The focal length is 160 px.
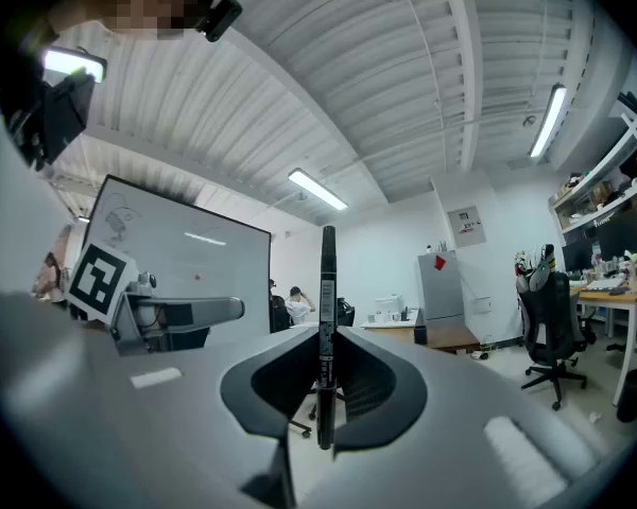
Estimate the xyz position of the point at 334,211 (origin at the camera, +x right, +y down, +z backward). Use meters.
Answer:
(0.354, -0.937, -3.394)

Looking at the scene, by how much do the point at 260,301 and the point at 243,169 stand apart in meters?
1.883

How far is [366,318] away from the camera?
2708mm

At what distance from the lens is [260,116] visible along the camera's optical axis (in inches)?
49.26

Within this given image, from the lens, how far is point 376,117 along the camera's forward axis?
1284 millimetres

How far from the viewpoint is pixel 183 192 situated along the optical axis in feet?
7.361

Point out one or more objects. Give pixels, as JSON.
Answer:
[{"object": "black marker", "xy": [327, 330]}]

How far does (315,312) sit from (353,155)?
309.4 centimetres

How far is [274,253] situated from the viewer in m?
4.704

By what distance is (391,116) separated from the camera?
124.6 cm

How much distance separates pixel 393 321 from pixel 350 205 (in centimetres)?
232.0

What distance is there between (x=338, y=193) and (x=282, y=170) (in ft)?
3.451

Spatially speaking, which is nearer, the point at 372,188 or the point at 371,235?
the point at 372,188

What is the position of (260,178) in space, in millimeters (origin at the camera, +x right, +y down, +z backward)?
(-887, -1142, -2225)

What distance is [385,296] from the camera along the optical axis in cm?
254.9

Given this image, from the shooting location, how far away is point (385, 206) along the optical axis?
2.757 metres

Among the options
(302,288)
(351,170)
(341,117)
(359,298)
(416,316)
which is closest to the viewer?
(341,117)

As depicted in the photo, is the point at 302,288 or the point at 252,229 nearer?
the point at 252,229
